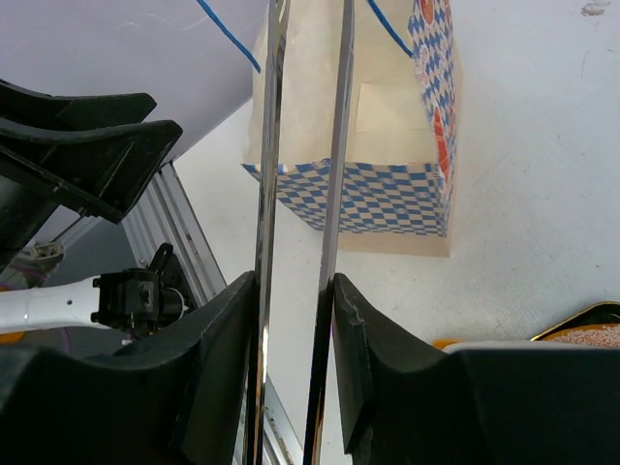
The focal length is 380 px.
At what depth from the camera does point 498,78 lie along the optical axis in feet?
1.73

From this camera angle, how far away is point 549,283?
1.440 ft

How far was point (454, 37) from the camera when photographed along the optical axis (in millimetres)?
569

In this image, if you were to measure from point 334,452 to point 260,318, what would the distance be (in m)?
0.42

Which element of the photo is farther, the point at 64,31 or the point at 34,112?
the point at 64,31

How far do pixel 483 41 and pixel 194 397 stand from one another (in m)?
0.64

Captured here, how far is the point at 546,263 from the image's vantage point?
0.45 m

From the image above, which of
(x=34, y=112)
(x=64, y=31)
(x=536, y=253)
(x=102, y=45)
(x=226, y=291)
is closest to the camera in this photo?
(x=226, y=291)

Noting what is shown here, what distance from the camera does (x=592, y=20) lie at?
0.50 metres

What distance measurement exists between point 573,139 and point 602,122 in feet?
0.12

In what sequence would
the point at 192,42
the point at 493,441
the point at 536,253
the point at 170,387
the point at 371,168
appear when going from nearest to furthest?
1. the point at 493,441
2. the point at 170,387
3. the point at 371,168
4. the point at 536,253
5. the point at 192,42

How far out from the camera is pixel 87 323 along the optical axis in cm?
48.6

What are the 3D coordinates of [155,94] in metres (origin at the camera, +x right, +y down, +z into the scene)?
(-0.261, -0.243, 0.635)

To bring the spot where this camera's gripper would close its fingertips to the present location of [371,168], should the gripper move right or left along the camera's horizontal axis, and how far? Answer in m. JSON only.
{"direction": "right", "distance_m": 0.050}

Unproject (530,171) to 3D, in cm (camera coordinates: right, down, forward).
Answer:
(28.0, -8.5, 47.9)

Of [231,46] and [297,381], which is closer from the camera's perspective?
[297,381]

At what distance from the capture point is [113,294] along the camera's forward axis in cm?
49.6

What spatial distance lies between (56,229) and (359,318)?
2.825 ft

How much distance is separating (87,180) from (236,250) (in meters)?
0.36

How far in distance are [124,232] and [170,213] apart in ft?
0.36

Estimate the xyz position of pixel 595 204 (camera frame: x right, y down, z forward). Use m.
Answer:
(0.336, -0.040, 0.443)

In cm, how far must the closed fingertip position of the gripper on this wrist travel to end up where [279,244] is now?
43.9

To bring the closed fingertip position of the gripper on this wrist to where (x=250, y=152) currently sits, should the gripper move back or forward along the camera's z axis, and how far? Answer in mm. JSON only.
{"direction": "forward", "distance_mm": 153}

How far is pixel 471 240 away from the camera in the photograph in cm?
48.4

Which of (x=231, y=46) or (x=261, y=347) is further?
(x=231, y=46)

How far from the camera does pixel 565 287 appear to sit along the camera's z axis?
43.2 centimetres

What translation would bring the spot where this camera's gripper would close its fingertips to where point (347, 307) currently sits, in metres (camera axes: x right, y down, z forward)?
(0.016, 0.002, -0.045)
